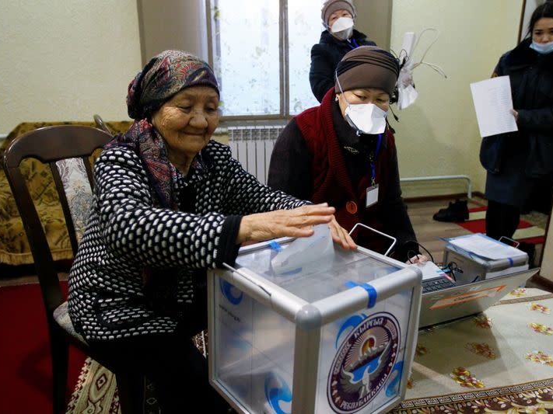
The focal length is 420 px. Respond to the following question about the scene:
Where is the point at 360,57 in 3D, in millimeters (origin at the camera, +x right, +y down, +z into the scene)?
(270, -483, 1338)

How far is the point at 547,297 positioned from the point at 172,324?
4.99 ft

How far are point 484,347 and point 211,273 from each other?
984mm

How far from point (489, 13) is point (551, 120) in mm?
2277

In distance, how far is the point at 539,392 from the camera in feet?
3.66

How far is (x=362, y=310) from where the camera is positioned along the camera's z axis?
2.12ft

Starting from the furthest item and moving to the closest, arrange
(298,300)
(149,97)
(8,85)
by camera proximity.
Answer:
1. (8,85)
2. (149,97)
3. (298,300)

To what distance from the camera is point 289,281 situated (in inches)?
29.2

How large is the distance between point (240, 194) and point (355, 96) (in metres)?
0.54

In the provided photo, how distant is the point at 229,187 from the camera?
1.13 m

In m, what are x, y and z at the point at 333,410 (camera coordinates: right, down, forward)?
(0.09, 0.33, 0.68)

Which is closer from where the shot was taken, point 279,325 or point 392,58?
point 279,325

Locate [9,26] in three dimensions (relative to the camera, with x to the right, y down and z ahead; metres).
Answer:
(-1.82, -1.23, 2.91)

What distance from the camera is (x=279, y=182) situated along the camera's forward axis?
1.45 m

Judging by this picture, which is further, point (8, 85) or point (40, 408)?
point (8, 85)

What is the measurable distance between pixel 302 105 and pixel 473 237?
7.80 feet

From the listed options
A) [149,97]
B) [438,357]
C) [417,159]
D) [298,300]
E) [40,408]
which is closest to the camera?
[298,300]

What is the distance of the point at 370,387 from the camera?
0.73 metres

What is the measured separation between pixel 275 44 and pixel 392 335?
120 inches

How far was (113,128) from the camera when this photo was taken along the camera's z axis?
9.95 ft

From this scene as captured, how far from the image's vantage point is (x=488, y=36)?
391 cm

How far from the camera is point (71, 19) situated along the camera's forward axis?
3.01m

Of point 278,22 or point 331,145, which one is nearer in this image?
point 331,145
